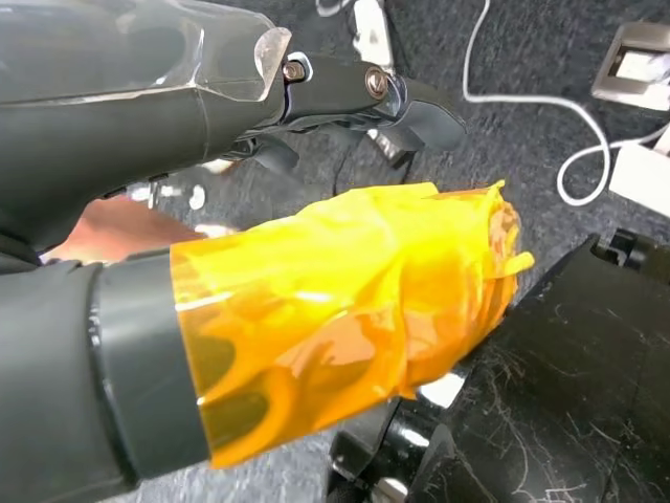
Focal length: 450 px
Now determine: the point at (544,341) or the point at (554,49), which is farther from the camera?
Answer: point at (554,49)
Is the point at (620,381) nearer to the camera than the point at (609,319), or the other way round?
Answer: point at (620,381)
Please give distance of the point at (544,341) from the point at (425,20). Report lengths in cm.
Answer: 81.2
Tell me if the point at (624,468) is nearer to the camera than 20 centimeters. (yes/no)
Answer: yes
